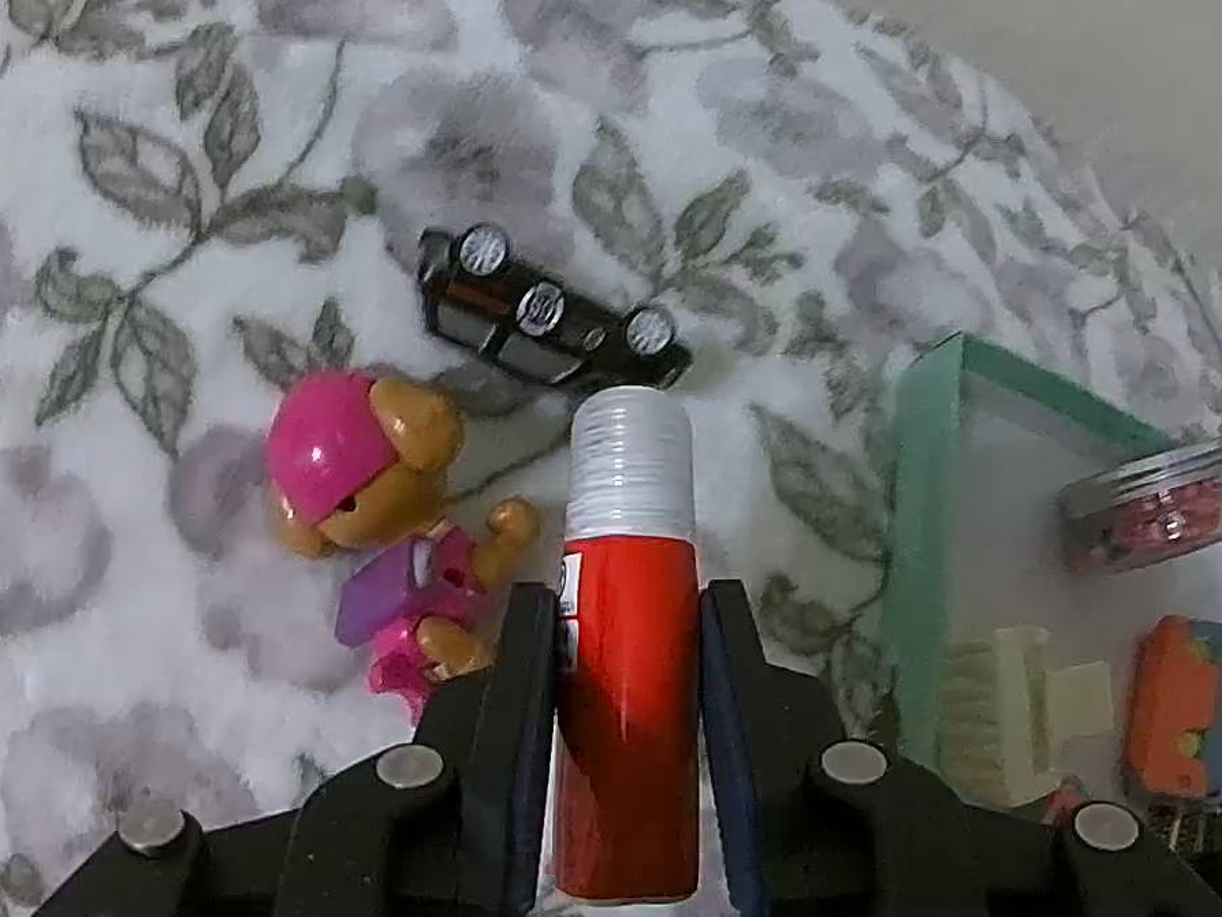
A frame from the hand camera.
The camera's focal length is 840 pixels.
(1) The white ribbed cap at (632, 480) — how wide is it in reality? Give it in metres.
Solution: 0.018 m
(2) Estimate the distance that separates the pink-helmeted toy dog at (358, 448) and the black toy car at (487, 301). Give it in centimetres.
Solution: 5.0 cm
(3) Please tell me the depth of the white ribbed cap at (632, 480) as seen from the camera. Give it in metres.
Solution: 0.120 m
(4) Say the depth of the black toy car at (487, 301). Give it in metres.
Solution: 0.194 m
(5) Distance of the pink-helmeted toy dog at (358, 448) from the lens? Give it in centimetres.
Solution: 16.4 cm
